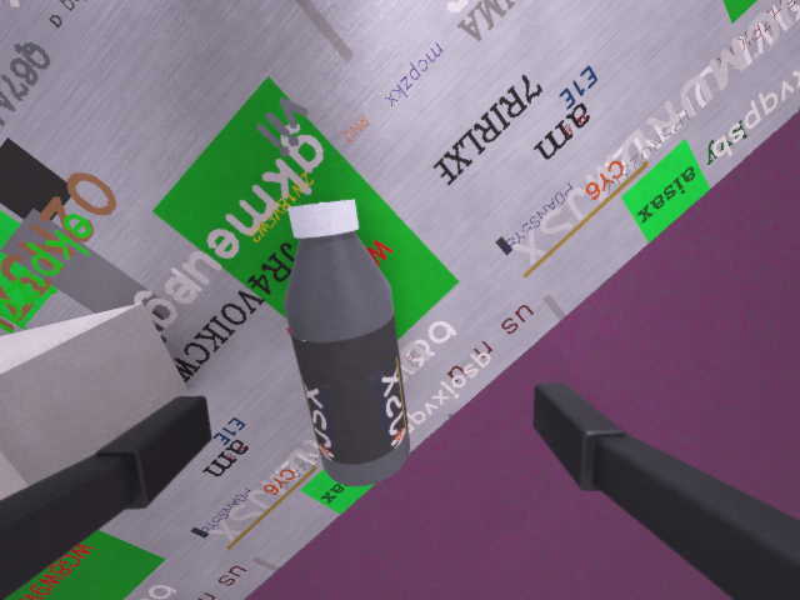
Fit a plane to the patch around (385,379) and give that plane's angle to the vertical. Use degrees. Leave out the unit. 49
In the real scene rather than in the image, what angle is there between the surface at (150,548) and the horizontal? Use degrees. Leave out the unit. 0
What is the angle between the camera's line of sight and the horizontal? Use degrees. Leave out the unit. 70
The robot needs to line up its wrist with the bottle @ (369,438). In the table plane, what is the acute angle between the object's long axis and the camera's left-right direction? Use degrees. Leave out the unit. 84
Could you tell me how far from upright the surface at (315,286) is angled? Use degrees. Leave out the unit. 58
